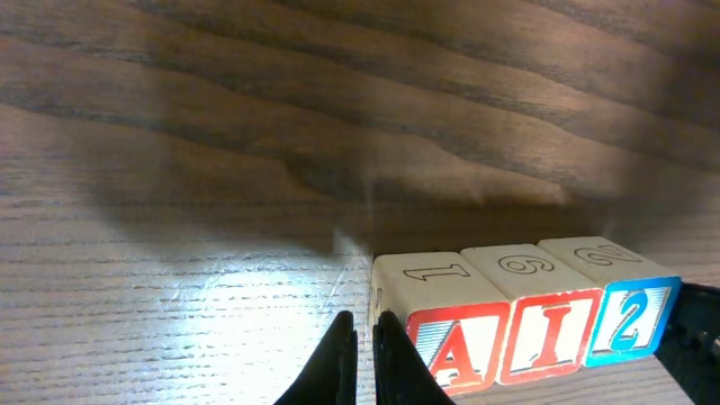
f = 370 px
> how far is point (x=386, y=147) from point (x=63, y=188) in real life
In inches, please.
Around 3.2 in
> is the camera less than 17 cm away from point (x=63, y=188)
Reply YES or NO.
YES
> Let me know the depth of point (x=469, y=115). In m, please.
Around 0.108 m
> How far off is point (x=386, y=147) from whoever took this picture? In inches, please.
Around 4.1 in
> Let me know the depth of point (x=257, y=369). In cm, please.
Around 11.7 cm
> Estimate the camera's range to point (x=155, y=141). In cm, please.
Around 8.9 cm
